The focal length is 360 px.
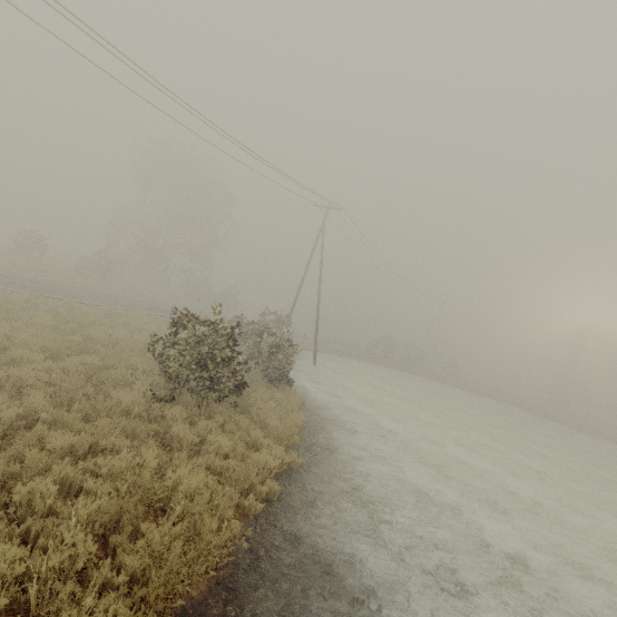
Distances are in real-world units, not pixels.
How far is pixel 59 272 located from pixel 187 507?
33462 millimetres

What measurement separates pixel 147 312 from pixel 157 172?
24.6m

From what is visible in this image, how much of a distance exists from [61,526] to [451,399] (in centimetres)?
3378

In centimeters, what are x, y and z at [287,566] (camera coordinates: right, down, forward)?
(-32, 392, 554)

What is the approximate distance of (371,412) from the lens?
17756 mm

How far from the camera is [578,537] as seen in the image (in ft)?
35.7

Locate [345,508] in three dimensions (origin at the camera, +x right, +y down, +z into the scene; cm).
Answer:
(79, 430, 782)

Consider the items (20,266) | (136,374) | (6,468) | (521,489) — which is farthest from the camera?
(20,266)

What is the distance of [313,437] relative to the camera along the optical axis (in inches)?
449

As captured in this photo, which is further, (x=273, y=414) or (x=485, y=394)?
(x=485, y=394)

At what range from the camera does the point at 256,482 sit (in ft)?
22.9

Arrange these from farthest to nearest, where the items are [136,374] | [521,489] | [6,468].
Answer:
[521,489] > [136,374] > [6,468]

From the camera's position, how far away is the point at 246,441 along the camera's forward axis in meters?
8.84

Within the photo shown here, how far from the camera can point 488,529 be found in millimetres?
9250

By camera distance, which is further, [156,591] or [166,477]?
[166,477]

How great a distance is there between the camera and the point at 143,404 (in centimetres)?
875

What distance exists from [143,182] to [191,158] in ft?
24.9

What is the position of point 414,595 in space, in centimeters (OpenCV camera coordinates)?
(171, 462, 593)

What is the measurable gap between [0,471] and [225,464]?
11.8ft
